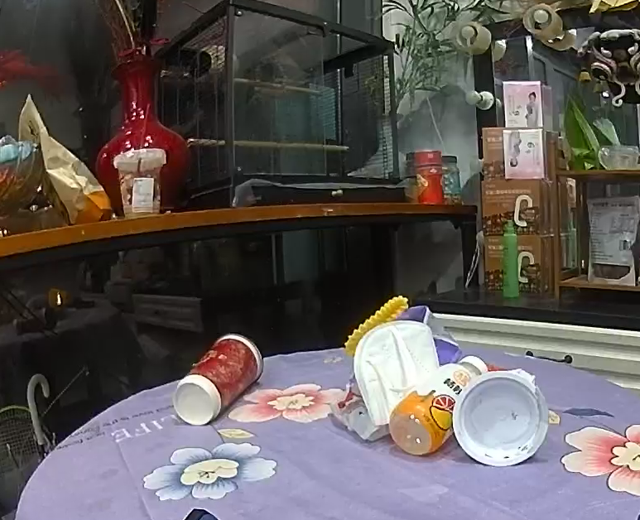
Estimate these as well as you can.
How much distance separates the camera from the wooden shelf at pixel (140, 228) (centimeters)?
About 83.9 cm from the camera.
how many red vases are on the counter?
There is one red vase.
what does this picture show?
Cups, a drink bottle and other litter-like items lying on a table with a purple floral cloth, in front of a cluttered counter indoors.
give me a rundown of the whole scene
A round table with a purple floral cloth has a tipped red cup on the left and a cluster of items on the right, including an orange drink bottle, a white cup and a white face mask. Behind it, a wooden-topped counter holds a red vase, a black wire cage and some jars. Stacked boxes and a shelf with plants are on the right.
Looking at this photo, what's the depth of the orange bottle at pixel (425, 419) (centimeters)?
Roughly 46.1 cm.
